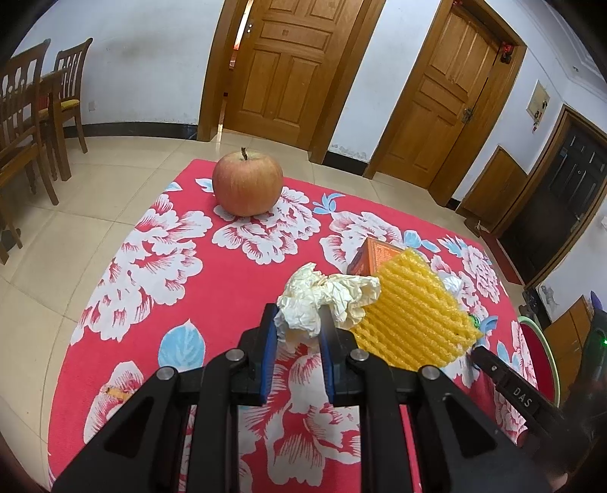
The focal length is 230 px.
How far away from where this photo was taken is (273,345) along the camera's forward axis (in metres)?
0.095

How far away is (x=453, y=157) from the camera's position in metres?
1.797

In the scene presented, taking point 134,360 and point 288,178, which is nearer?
point 134,360

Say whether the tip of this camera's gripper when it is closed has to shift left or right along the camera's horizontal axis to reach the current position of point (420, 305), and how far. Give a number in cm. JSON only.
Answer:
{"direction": "right", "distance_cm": 7.6}

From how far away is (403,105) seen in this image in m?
1.347

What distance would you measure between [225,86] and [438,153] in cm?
200.4

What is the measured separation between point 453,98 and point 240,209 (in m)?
2.283

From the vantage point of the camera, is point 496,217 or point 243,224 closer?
point 243,224

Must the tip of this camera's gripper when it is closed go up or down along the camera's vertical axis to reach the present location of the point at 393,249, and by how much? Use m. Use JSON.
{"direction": "up", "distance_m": 0.036}

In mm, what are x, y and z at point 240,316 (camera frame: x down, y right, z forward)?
(47, -43, 159)

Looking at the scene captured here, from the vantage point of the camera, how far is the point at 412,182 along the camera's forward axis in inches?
83.06

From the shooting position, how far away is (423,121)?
1.620m

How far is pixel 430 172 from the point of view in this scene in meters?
2.019

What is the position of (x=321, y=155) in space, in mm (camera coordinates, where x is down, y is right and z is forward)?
(-728, 153, 1673)

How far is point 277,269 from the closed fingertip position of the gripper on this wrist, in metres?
0.074

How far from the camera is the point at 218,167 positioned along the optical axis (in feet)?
0.639

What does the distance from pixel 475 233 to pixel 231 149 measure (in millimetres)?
2352

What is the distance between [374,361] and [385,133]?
1.831 metres

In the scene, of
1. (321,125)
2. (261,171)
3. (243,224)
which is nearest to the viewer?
(261,171)

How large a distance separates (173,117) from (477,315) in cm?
195.8

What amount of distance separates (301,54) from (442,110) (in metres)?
1.299

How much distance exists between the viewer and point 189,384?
6.4 cm

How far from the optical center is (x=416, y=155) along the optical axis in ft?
6.184

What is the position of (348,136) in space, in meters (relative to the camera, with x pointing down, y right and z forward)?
(-0.849, 0.347, 1.554)

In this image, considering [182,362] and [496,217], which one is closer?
[182,362]

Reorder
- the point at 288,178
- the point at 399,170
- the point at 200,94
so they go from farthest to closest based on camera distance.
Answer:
the point at 399,170 → the point at 200,94 → the point at 288,178

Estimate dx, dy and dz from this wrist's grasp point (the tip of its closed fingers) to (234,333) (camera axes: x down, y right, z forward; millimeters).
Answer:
(22, -45, 18)
